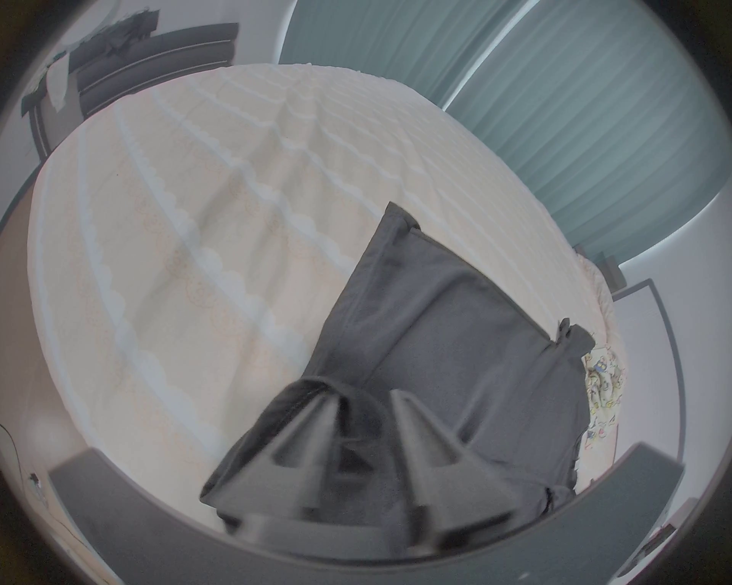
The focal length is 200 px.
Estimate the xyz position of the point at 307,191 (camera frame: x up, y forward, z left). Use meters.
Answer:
(0.098, 0.174, 0.055)

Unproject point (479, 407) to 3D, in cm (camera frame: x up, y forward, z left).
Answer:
(-10.2, 14.7, -10.3)

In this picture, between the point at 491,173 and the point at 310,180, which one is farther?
the point at 491,173

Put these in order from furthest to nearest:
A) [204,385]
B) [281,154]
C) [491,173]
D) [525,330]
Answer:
[491,173], [525,330], [281,154], [204,385]

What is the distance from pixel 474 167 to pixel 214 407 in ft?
2.167

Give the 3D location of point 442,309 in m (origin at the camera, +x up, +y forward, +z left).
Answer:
(-0.015, 0.172, -0.070)

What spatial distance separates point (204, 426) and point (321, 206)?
0.189 meters

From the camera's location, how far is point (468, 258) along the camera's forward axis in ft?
0.771

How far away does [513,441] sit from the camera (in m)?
0.152

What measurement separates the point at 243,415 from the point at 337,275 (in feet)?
0.376

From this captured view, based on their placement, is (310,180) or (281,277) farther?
(310,180)

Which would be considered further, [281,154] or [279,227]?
[281,154]

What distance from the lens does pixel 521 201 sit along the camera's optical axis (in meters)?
0.548

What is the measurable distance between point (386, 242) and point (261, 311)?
113 millimetres

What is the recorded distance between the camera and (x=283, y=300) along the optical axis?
129 mm

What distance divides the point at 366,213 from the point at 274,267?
108 mm

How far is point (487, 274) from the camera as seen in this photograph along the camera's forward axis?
0.241 meters

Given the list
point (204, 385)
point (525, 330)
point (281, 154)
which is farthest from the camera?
point (525, 330)

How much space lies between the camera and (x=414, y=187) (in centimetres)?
25.2

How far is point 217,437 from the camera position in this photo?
0.081 meters

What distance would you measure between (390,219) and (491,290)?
15.2 cm

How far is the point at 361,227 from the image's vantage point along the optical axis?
182mm

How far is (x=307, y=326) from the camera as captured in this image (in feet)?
0.422
